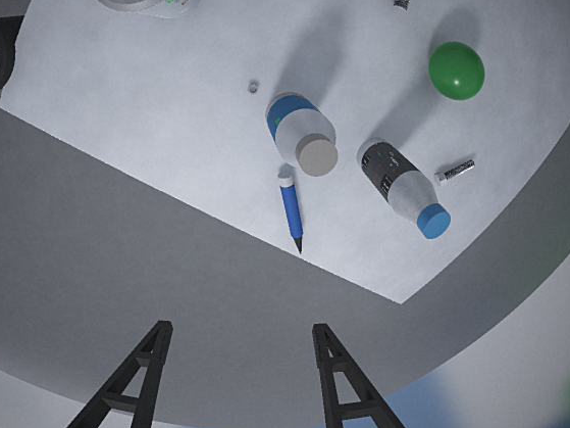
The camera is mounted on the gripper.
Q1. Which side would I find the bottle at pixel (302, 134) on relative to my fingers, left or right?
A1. I'm going with right.

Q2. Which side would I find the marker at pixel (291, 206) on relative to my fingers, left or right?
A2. I'm going with right.

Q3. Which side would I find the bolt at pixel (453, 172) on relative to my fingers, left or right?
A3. I'm going with right.

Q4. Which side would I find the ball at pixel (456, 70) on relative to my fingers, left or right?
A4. I'm going with right.

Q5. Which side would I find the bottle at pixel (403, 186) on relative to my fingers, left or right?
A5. I'm going with right.

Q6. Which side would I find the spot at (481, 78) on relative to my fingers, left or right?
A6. I'm going with right.

